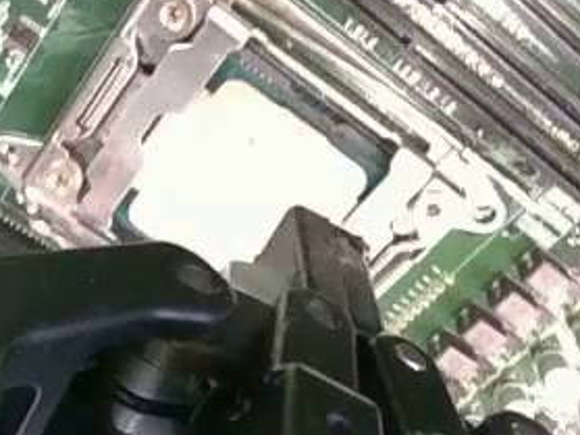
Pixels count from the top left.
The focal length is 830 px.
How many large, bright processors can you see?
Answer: You can see one large, bright processor.
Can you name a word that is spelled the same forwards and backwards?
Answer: The word "level" is spelled the same in both directions.
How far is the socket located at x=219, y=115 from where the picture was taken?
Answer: Approximately 17.8 centimetres.
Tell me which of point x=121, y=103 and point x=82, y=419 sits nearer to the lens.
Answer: Point x=82, y=419.
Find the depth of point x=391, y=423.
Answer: Approximately 10.7 centimetres.
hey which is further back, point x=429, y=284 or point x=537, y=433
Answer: Point x=429, y=284.
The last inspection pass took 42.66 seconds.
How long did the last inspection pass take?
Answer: 42.66 seconds
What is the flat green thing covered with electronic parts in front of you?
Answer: It is a computer motherboard.
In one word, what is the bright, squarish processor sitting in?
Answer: Socket
